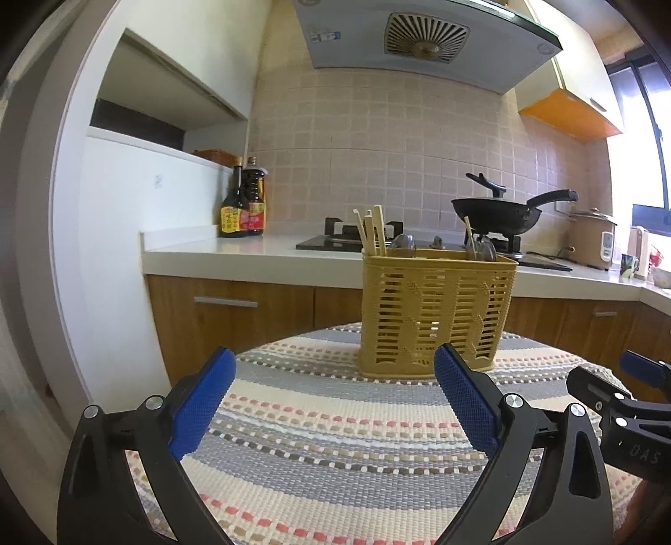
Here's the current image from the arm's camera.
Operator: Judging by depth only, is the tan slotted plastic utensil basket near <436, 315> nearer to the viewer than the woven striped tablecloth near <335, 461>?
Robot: no
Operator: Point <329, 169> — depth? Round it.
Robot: 96 cm
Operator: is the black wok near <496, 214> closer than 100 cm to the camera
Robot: yes
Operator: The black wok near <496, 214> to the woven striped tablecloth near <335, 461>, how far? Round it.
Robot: 70 cm
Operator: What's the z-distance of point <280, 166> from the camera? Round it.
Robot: 97 cm
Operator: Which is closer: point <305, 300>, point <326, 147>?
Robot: point <305, 300>
